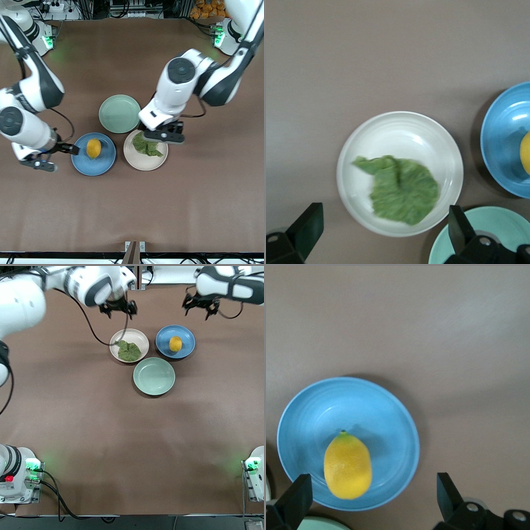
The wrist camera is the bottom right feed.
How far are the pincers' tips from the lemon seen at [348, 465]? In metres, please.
Around 0.103 m.
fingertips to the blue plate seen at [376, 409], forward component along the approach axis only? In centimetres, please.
Around 13.2 cm.
